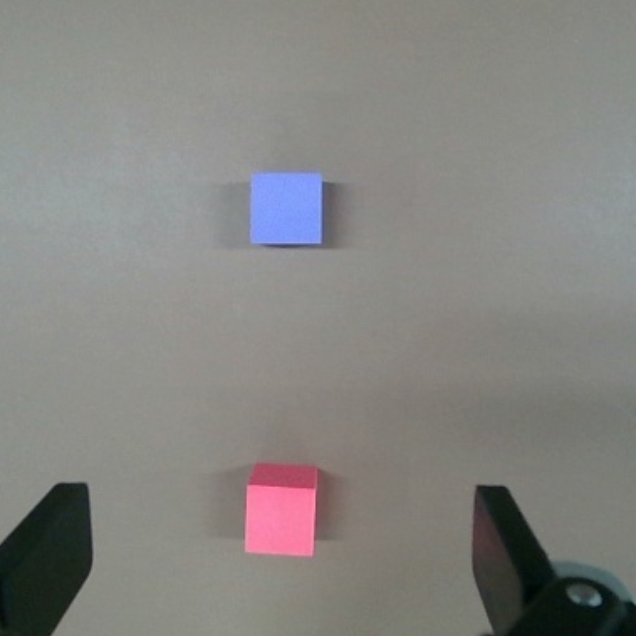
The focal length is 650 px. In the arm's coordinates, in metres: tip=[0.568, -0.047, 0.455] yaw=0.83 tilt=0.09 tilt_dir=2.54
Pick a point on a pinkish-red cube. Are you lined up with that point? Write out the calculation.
Pinkish-red cube: pixel (281, 492)
Spot straight below the gripper: (319, 342)
Gap right in the picture ≈ -0.035 m
Gap up in the picture ≈ -0.126 m
Picture right, in the arm's axes = (cos(yaw), sin(yaw)) = (cos(0.83), sin(0.83)) = (0.675, 0.738)
Picture up, in the arm's axes = (-sin(yaw), cos(yaw)) = (-0.738, 0.675)
Move = gap right · picture right + gap up · picture up = -0.035 · (0.675, 0.738) + (-0.126) · (-0.738, 0.675) = (0.069, -0.111) m
New position = tip + move = (0.568, -0.047) + (0.069, -0.111) = (0.637, -0.158) m
Distance to move = √(0.069² + (-0.111)²) = 0.131 m
Lined up (within 0.02 m)? 0.131 ≥ 0.02, so no
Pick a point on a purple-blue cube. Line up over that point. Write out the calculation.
Purple-blue cube: pixel (286, 198)
Spot straight below the gripper: (319, 342)
Gap right in the picture ≈ -0.025 m
Gap up in the picture ≈ 0.129 m
Picture right, in the arm's axes = (cos(yaw), sin(yaw)) = (cos(0.83), sin(0.83)) = (0.675, 0.738)
Picture up, in the arm's axes = (-sin(yaw), cos(yaw)) = (-0.738, 0.675)
Move = gap right · picture right + gap up · picture up = -0.025 · (0.675, 0.738) + 0.129 · (-0.738, 0.675) = (-0.112, 0.069) m
New position = tip + move = (0.568, -0.047) + (-0.112, 0.069) = (0.456, 0.022) m
Distance to move = √((-0.112)² + 0.069²) = 0.132 m
Lined up before moving (within 0.02 m)? 0.132 ≥ 0.02, so no
